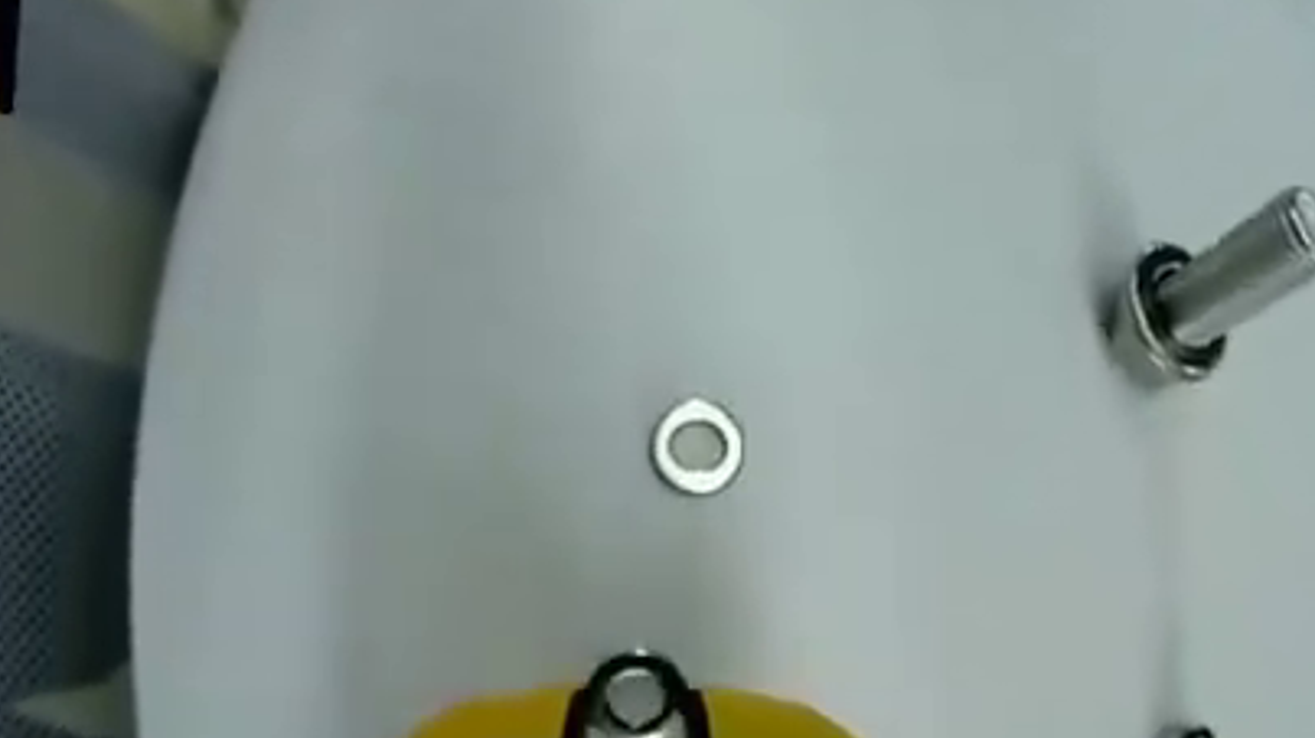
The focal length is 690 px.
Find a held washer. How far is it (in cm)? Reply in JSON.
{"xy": [641, 697], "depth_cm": 12.7}
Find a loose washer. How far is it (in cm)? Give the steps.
Pixel: (696, 449)
Edge pixels: (696, 400), (696, 494)
Apparent size = 494 - 400 = 94 px
Real size: about 2.0 cm
Distance from the camera = focal length * real size / apparent size = 690 * 2.0 / 94 = 14.7 cm
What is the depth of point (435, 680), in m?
0.13
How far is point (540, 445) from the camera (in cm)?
14.3
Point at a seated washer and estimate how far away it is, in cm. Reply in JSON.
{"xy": [1146, 318], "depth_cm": 12.9}
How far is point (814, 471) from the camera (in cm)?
13.9
